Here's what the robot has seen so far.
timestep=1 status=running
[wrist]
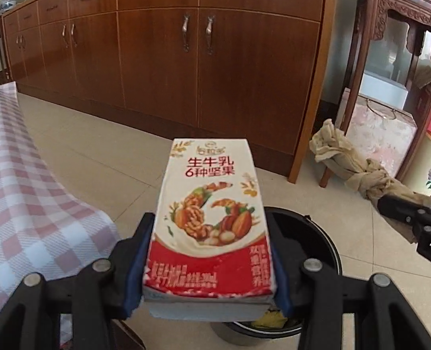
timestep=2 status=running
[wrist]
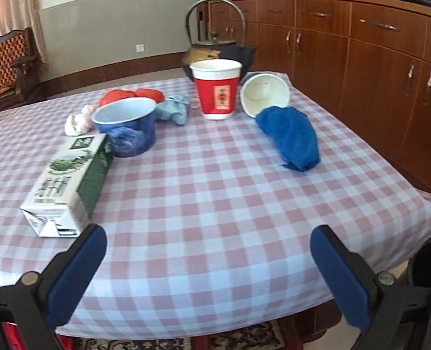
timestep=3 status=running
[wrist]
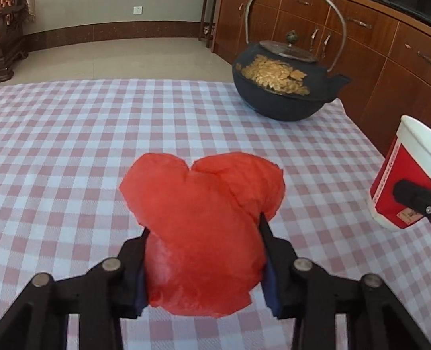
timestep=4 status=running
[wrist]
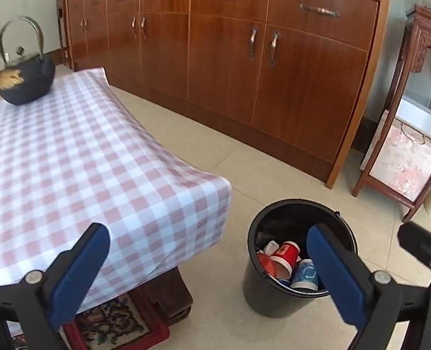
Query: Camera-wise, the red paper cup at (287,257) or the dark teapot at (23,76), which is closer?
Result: the dark teapot
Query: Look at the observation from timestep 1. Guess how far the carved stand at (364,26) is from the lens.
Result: 0.494 metres
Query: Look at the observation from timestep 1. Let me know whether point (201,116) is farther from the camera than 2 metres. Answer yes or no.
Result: no
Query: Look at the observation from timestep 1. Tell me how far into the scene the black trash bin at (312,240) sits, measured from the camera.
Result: 0.412 metres
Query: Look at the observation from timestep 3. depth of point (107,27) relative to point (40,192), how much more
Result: 1.686 metres
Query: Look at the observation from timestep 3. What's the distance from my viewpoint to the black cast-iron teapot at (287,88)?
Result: 0.281 metres
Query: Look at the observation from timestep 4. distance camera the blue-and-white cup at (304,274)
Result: 0.507 metres
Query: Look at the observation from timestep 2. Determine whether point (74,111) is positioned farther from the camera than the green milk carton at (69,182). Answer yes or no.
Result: yes
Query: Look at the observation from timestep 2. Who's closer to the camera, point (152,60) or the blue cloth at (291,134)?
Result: the blue cloth at (291,134)
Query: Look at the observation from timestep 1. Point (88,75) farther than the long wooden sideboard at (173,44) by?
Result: 0.270 metres
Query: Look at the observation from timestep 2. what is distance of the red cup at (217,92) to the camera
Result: 0.327 metres
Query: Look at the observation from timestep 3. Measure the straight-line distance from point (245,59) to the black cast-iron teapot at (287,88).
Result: 0.076 metres
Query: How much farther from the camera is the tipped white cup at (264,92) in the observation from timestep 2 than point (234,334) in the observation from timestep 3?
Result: 0.211 metres
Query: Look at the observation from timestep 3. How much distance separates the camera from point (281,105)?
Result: 0.301 metres
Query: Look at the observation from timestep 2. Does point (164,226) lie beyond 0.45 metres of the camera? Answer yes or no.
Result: no
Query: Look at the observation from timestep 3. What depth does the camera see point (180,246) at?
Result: 0.082 metres
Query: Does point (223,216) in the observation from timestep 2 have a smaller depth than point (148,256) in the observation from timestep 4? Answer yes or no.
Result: yes
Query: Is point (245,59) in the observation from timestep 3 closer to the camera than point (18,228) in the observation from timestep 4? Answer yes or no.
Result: no
